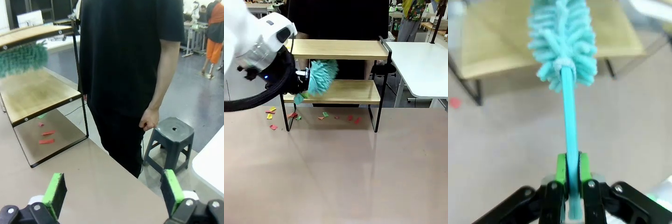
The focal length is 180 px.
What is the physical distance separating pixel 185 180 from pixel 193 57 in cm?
357.4

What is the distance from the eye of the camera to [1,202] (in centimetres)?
37.1

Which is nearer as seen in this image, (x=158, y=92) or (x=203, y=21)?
(x=158, y=92)

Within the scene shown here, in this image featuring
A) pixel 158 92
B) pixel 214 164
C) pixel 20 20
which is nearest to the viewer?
pixel 214 164

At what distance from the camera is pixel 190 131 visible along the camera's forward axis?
4.092 feet

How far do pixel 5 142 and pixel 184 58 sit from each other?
13.837ft

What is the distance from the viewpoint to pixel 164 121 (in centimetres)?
135.6

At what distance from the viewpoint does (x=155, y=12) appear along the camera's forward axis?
1.499ft

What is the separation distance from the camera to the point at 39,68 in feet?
1.854

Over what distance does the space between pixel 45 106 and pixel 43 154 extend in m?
0.167

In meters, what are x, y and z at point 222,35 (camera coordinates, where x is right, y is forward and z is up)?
(1.850, 2.457, 1.285)

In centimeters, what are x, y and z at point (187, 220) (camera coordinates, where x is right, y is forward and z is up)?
(4.0, 7.7, -5.5)

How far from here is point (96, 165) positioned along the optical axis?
0.485 meters

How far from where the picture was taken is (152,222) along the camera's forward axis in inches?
13.34

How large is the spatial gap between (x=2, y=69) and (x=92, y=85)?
1.090ft

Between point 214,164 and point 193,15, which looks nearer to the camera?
point 214,164

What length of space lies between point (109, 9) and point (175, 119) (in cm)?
108.6

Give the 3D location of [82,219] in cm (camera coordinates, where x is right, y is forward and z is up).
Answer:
(-6.3, 35.2, -23.8)

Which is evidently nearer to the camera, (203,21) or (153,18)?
(153,18)

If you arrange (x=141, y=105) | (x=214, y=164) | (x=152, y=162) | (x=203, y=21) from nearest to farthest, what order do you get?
(x=214, y=164) → (x=141, y=105) → (x=152, y=162) → (x=203, y=21)

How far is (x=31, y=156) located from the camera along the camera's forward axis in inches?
20.20

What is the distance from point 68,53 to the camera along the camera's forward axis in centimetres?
447.8

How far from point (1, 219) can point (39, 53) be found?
563 millimetres
